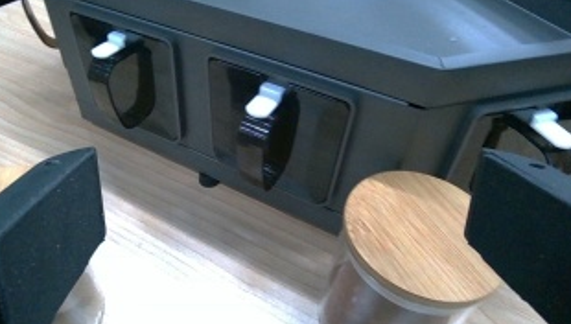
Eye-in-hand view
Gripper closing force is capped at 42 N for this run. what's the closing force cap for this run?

The closing force is capped at 42 N.

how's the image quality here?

It's a bit soft and grainy, with a bright patch on the table at the bottom.

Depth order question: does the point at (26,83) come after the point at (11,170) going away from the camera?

yes

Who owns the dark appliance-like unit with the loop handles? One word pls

Unknown

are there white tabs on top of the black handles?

Yes, the black handles have white tabs on top.

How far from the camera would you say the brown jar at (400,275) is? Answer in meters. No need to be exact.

0.14 metres

